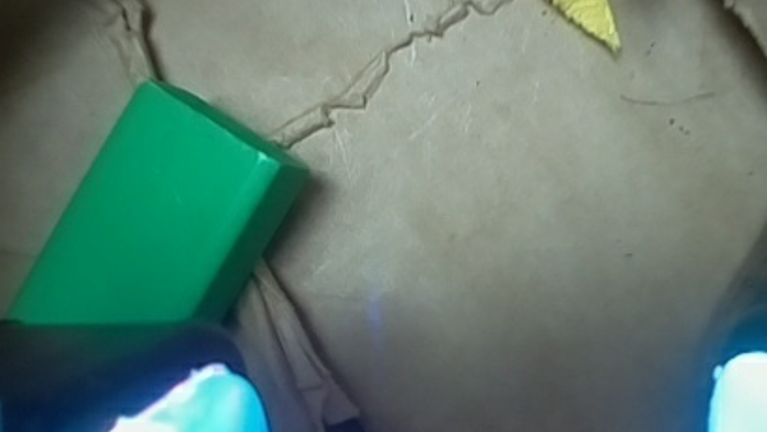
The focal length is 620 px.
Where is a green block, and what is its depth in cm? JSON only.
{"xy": [165, 230], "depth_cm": 9.7}
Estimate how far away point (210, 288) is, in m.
0.096
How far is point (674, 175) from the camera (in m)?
0.122
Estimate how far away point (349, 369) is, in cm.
11.4
